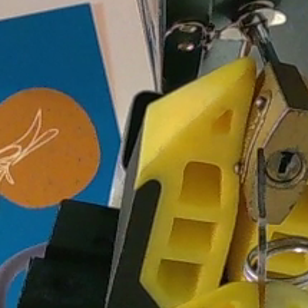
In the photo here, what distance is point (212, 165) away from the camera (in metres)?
0.135

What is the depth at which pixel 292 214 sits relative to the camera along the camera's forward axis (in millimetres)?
139

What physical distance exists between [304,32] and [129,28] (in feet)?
2.079

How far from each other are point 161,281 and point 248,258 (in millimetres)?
22

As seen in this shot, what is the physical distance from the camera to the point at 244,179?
129mm

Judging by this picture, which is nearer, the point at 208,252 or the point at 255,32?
the point at 208,252

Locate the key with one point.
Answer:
[261,231]

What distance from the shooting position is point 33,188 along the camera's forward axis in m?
0.790

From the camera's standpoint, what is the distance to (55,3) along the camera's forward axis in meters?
0.820

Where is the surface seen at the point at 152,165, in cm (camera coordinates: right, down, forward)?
(0.0, 0.2, 13.2)

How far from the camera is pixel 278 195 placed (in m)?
0.122

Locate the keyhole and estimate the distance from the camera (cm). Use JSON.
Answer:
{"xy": [287, 166], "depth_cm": 11.8}

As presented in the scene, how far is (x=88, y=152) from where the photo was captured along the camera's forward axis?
79.5cm

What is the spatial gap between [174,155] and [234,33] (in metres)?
0.059

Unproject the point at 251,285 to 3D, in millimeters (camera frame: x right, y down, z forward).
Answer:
(15, 21, 89)

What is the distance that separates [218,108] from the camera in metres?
0.130

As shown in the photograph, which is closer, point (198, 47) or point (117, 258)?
point (117, 258)
